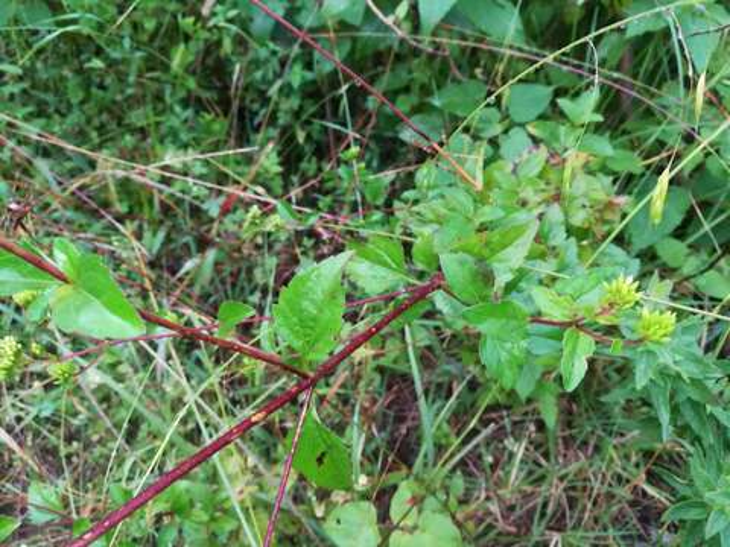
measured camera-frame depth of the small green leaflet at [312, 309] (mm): 495
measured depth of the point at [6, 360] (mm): 563
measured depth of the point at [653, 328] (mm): 506
